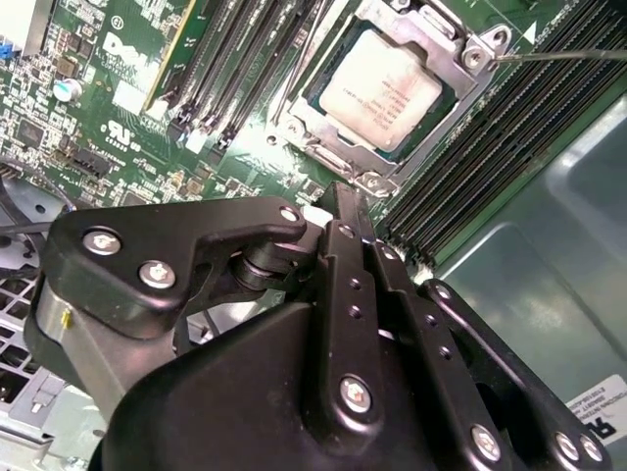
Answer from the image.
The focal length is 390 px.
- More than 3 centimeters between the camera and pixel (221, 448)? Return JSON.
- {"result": true}
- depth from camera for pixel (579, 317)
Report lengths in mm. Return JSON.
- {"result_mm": 142}
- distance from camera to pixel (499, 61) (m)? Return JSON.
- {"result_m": 0.167}
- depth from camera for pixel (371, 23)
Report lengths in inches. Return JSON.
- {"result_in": 6.2}
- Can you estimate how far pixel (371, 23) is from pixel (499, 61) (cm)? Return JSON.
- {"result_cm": 5.9}
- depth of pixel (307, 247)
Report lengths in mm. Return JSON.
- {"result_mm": 118}
